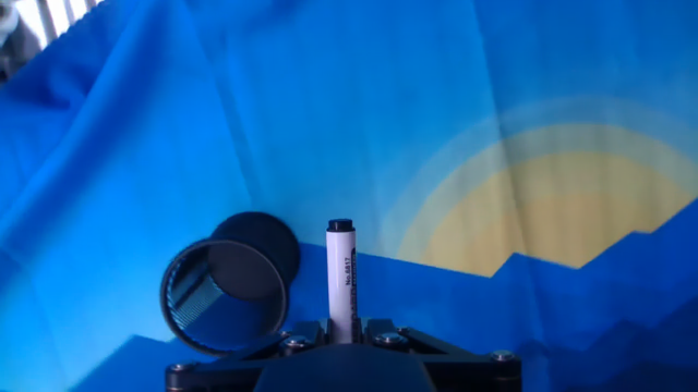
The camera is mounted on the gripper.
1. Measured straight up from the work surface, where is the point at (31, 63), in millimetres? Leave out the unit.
29
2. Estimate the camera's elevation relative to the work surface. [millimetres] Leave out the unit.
424
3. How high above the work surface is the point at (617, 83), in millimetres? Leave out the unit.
0
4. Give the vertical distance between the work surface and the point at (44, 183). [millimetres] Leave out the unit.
22
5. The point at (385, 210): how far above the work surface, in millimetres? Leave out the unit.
0
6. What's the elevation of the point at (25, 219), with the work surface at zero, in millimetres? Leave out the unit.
18
